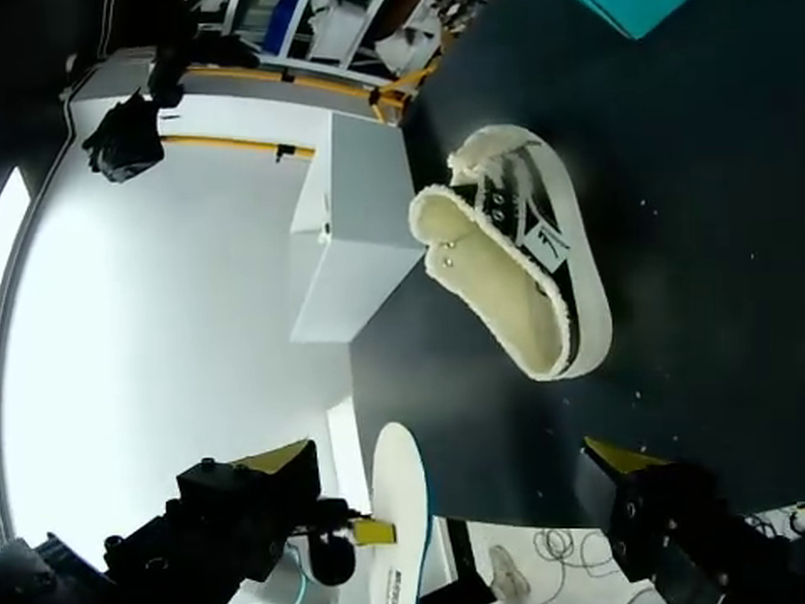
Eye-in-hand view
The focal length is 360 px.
Operator: Which way would a fan aimed from the shoe located at (502, 230) at the white shoebox located at (353, 250) push the air, left or right as seen by the camera?
Robot: left
Operator: If the wrist camera rolled 180 degrees about its lens axis, on which side of the shoe located at (502, 230) would the white shoebox located at (353, 250) appear, right or left?
Robot: right
Operator: Considering only the white shoebox located at (353, 250) and the shoe located at (502, 230), is the white shoebox located at (353, 250) in the foreground or the background?
Robot: the background
